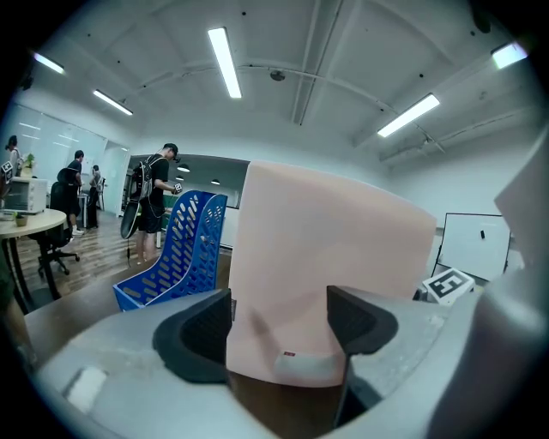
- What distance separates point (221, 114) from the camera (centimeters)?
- 255.6 centimeters
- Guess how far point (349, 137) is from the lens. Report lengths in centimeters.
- 272.7 centimeters
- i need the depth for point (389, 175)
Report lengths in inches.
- 111.5 inches
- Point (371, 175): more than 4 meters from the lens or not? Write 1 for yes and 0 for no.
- 0
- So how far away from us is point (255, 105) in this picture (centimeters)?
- 245.9 centimeters
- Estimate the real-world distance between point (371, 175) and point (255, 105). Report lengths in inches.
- 133.3 inches
